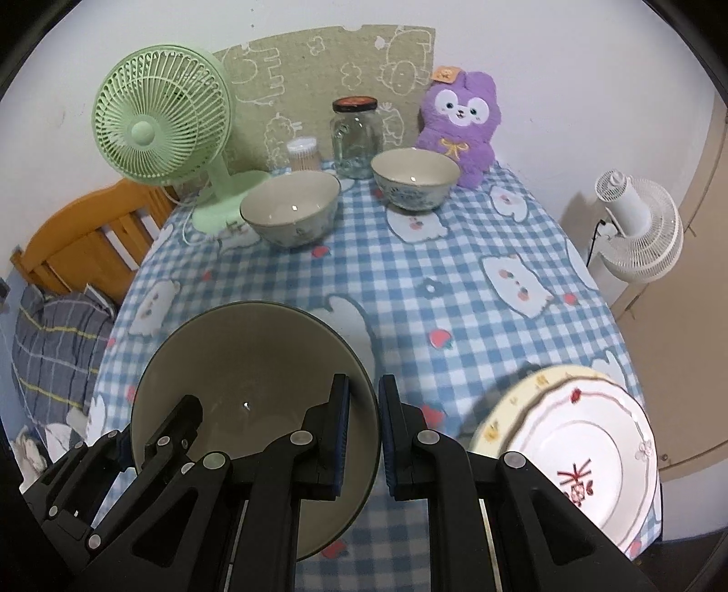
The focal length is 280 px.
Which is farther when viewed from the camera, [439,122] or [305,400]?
[439,122]

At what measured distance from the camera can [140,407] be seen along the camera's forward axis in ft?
0.351

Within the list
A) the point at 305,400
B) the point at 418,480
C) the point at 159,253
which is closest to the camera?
the point at 418,480

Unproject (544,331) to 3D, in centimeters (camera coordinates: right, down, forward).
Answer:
(20.1, 2.1, 26.2)

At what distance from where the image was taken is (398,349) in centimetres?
26.4

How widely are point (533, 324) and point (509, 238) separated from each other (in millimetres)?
146

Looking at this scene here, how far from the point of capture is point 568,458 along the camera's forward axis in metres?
0.163

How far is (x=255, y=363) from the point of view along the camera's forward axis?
0.153m

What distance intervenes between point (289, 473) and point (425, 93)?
1.840ft

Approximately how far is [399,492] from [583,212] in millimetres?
912

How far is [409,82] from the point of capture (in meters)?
0.367

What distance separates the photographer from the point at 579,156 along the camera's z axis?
0.457 meters

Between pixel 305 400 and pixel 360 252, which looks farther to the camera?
pixel 360 252

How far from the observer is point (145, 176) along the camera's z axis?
0.259 meters

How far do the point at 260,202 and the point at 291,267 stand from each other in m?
0.101

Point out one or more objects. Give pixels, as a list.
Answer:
- white floor fan (637, 228)

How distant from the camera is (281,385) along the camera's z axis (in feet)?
0.506

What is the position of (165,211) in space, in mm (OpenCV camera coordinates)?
(-434, -223, 480)
